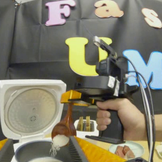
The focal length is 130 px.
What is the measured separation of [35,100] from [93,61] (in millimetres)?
606

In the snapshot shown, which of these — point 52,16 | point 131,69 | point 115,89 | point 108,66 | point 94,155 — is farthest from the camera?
point 52,16

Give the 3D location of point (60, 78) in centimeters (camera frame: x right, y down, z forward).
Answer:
(-15.4, -2.3, 91.8)

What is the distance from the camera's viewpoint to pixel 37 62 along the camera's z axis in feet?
3.080

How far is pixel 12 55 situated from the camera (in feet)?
3.080

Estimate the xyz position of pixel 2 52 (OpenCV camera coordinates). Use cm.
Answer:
(-62.5, -27.6, 84.7)

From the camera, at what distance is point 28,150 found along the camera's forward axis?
37.4 centimetres

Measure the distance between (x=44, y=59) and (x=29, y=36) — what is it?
0.308m

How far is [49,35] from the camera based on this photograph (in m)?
0.967

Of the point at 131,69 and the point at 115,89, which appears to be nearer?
the point at 115,89

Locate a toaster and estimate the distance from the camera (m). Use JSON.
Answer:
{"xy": [85, 124], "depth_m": 0.616}

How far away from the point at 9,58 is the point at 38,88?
756 millimetres

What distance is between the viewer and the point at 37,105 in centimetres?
42.1

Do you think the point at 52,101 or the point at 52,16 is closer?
the point at 52,101

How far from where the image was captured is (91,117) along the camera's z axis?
2.930 feet

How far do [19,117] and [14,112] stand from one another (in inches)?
1.41

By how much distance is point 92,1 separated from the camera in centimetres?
95.9

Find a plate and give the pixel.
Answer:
[136,146]

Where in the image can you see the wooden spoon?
(63, 126)

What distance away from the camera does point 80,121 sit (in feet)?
2.098
